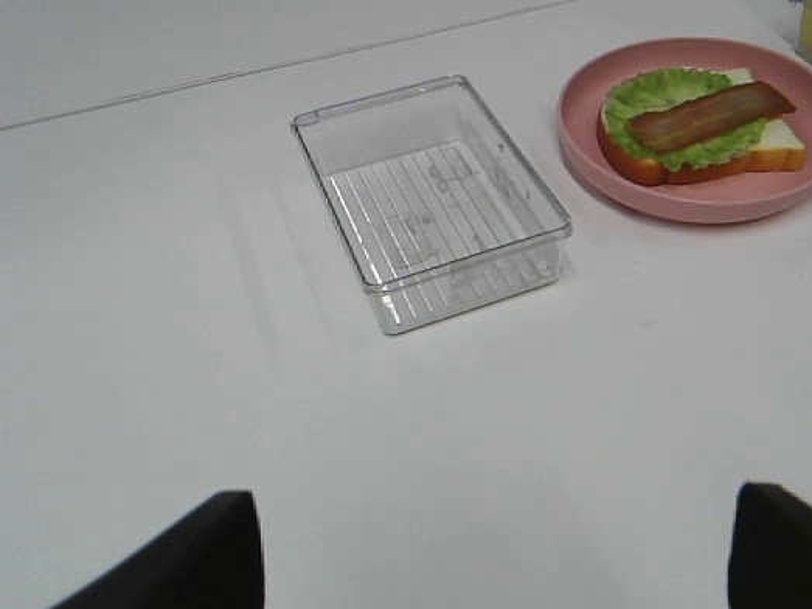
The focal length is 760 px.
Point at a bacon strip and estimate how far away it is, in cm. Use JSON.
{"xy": [711, 115], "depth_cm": 55.7}
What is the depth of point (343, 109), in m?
0.553
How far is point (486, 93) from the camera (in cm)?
64.6
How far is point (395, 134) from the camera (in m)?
0.582
